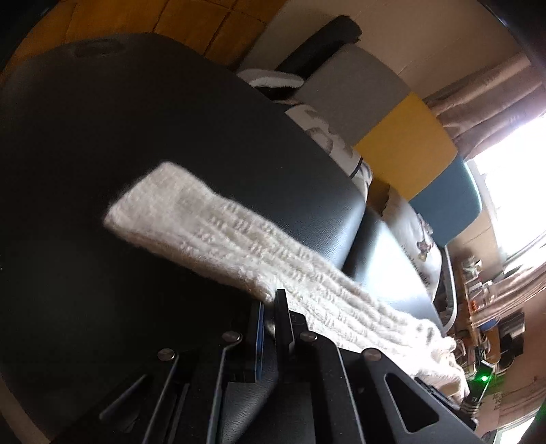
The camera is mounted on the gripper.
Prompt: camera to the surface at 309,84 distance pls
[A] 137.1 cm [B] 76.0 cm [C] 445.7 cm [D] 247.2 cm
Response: B

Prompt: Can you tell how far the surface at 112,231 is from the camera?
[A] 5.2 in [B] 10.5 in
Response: A

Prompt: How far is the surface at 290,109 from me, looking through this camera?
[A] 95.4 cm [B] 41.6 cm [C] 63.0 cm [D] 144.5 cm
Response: C

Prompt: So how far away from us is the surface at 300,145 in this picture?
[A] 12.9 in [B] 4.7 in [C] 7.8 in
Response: A

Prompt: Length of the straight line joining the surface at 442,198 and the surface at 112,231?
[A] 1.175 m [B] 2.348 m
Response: A

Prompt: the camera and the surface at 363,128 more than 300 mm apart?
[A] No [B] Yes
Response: B

